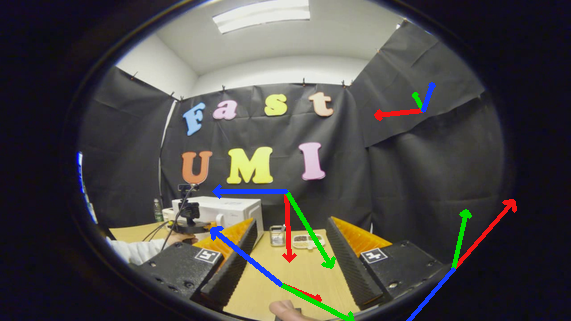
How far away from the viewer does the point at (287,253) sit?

51.6 centimeters

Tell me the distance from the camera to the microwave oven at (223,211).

52.7 centimeters

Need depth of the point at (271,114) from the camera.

106.9 centimeters

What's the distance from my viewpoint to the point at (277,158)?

101.8 centimeters

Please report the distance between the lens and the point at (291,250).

53.8 centimeters

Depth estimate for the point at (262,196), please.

95.8 centimeters

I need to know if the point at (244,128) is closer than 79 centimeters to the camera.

No

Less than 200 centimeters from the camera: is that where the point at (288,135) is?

Yes

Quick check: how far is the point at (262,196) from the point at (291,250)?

50.1 centimeters

